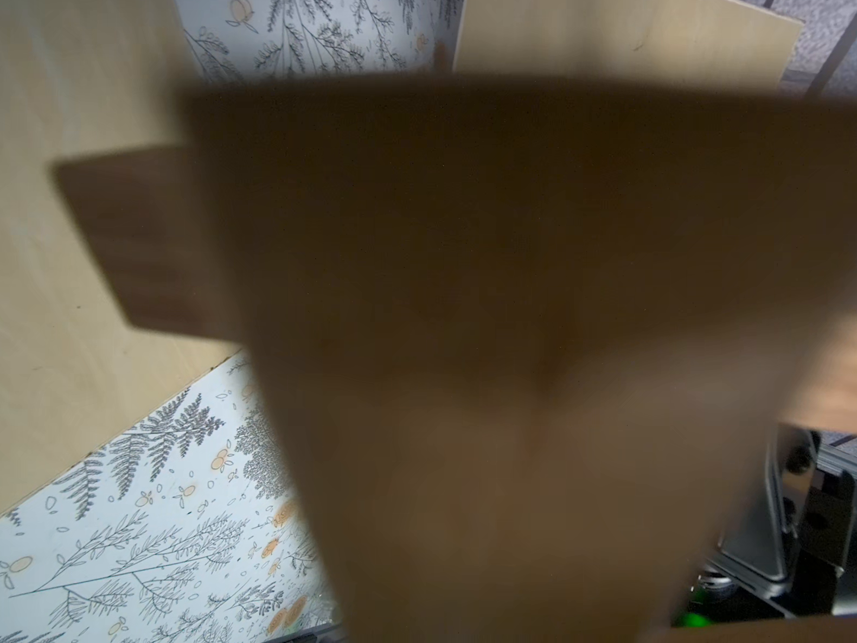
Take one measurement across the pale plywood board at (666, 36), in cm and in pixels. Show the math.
Real size ≈ 29.6 cm
Endpoints: (462, 24), (793, 45)
Size in pixels = sqrt((793 - 462)^2 + (45 - 24)^2) = 332 px
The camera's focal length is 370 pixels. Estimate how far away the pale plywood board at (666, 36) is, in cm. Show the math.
Distance = focal length * real size / size in pixels = 370 * 29.6 / 332 = 33.0 cm
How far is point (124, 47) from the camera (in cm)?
16.9
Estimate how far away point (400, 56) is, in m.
0.337
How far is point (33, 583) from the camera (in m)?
0.212
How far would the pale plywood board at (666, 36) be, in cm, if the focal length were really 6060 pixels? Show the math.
Distance = focal length * real size / size in pixels = 6060 * 29.6 / 332 = 540.3 cm
